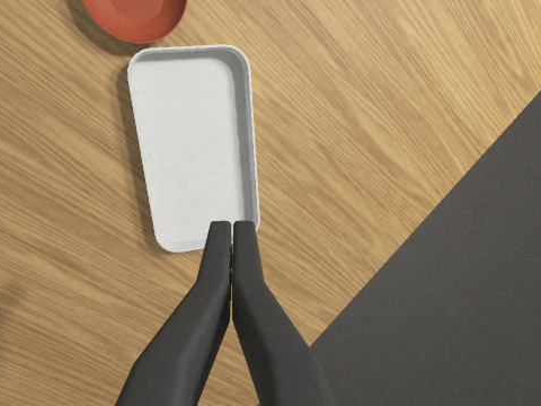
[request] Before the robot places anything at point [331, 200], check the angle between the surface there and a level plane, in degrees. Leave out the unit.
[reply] 0
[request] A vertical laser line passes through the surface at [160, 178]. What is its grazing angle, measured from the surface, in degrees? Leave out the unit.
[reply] 90
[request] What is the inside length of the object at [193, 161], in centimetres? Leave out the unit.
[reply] 24.1
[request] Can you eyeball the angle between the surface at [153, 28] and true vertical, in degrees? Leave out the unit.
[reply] 55
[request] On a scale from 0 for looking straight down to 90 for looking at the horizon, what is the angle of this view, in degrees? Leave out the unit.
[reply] 25
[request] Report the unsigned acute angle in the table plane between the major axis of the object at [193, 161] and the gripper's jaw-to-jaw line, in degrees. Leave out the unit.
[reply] 86
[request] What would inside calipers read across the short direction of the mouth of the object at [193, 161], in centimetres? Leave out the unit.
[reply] 13.4
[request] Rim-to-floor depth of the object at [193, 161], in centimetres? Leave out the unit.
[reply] 2.5
